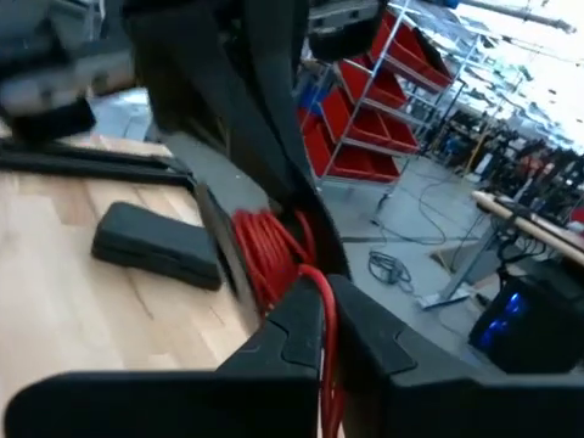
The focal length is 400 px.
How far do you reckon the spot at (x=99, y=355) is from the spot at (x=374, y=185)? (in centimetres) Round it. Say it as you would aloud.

three hundred sixty-six centimetres

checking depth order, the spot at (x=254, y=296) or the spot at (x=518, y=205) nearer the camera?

the spot at (x=254, y=296)

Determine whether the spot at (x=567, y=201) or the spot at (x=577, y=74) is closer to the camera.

the spot at (x=567, y=201)

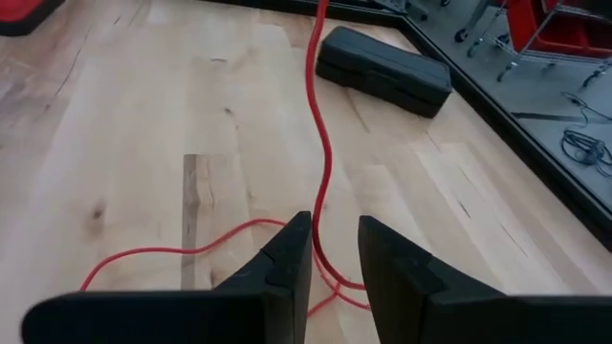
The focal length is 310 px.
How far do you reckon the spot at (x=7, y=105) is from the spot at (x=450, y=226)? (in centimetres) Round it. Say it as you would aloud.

thirty-seven centimetres

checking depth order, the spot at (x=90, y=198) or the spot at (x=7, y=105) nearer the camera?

the spot at (x=90, y=198)

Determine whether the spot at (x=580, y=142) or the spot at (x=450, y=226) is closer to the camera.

the spot at (x=450, y=226)

